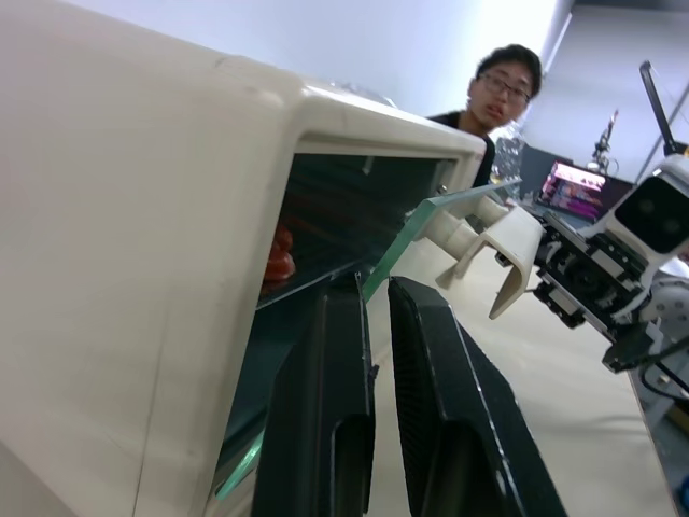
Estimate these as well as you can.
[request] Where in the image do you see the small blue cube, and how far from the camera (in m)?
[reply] no small blue cube in this image
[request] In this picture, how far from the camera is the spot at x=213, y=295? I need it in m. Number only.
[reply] 0.102
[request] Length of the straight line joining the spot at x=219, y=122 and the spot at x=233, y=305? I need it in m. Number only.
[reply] 0.042
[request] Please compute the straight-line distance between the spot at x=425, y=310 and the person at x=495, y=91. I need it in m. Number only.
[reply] 1.051
